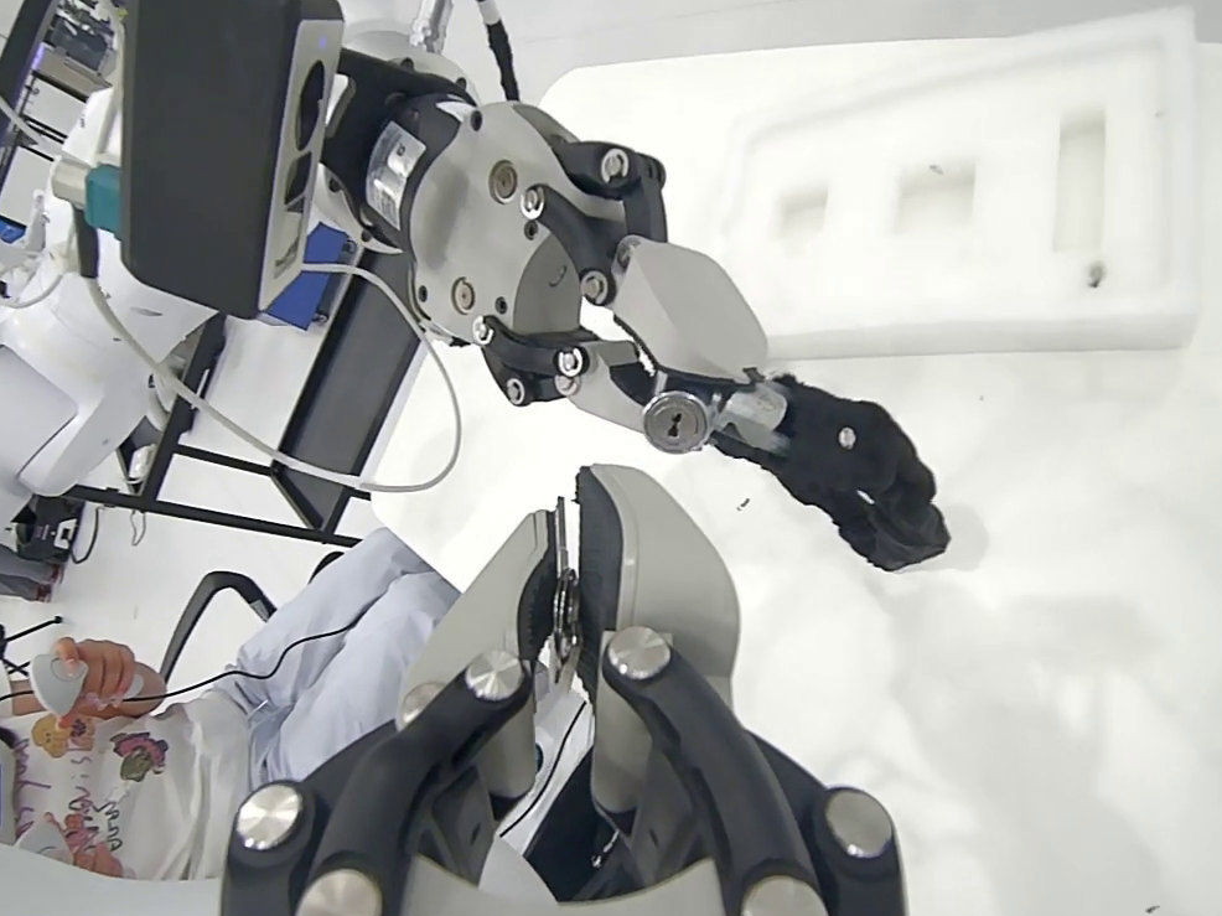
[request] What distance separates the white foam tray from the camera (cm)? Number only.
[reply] 36.3
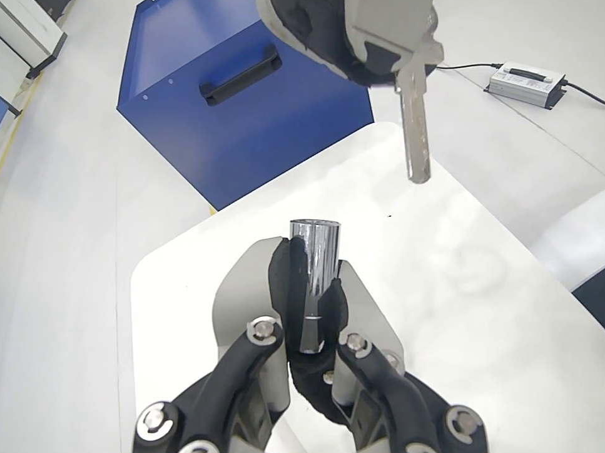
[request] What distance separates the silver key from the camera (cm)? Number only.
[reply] 9.1
